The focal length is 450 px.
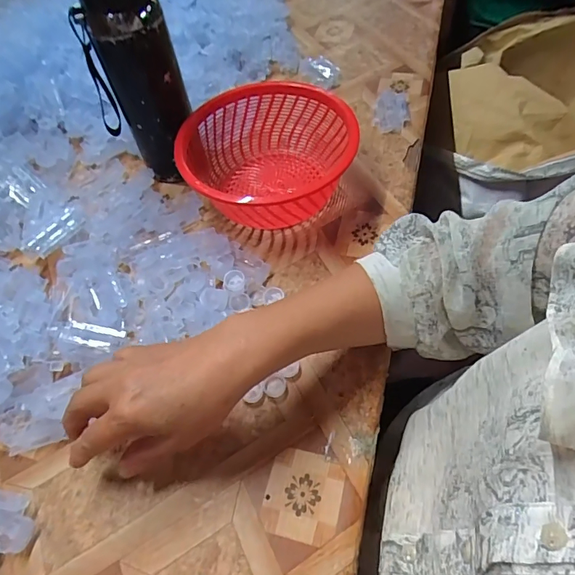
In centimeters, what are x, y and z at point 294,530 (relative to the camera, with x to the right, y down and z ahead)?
(0.5, 17.9, 32.9)

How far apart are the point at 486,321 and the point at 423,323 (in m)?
0.049

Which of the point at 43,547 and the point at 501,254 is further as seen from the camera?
the point at 43,547

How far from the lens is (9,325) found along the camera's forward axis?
1.327ft

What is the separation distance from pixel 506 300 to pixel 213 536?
271 millimetres

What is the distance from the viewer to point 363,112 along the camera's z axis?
1.899 feet

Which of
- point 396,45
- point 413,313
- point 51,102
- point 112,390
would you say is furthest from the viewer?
point 396,45

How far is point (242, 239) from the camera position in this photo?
19.06 inches

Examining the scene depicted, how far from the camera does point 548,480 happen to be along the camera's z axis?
0.688ft

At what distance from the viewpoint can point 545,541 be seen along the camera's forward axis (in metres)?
0.195

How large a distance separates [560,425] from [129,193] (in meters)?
0.470

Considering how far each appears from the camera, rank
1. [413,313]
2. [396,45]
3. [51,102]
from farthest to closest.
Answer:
[396,45]
[51,102]
[413,313]

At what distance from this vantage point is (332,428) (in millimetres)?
367

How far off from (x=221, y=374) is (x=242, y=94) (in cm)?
34.1

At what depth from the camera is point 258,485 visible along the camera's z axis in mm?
347

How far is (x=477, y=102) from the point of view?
2.229ft

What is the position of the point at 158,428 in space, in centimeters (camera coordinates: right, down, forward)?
(-8.3, 9.1, 28.7)

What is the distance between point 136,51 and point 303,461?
0.392 metres

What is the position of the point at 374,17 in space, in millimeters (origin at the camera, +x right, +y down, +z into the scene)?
(136, -420, 692)

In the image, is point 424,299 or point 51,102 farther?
point 51,102

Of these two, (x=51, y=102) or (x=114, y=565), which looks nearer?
(x=114, y=565)

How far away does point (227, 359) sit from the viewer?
0.299 m

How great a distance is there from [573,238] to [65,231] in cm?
45.4
